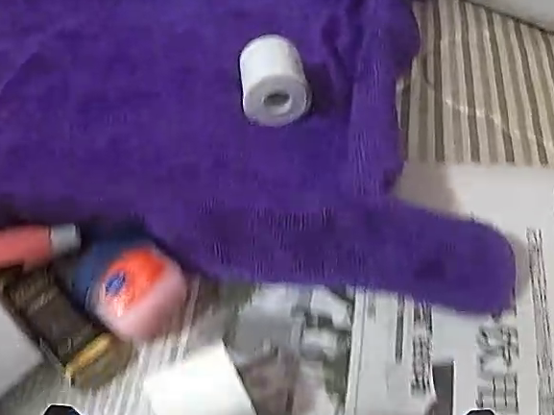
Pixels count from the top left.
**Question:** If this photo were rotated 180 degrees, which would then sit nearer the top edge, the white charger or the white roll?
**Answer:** The white charger.

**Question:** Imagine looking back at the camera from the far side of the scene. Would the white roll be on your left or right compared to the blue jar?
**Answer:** Left.

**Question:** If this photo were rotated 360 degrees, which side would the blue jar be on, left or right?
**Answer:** Left.

